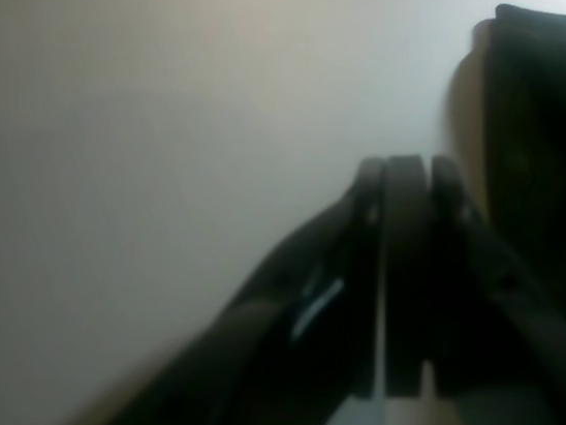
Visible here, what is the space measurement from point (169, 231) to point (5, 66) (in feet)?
0.161

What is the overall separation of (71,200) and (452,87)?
0.101 m

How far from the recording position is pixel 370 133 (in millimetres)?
149

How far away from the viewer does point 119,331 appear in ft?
0.421

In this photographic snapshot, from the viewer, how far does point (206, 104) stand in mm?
143

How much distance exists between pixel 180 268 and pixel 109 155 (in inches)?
1.16

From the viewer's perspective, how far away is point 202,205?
137mm

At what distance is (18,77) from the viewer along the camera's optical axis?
137 millimetres

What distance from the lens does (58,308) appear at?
0.127 meters

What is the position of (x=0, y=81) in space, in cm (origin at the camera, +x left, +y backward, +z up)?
(5.9, -13.6, 2.8)

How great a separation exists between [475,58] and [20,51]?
11.5 cm

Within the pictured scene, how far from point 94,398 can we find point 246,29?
3.66 inches

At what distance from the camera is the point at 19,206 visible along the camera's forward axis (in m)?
0.131

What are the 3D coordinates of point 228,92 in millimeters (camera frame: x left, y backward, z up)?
(12, -145, 29)

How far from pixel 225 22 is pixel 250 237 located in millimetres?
55

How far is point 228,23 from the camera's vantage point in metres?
0.149

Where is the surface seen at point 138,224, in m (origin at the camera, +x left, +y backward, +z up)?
(0.031, -0.134, -0.003)

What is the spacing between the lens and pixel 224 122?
0.143 metres
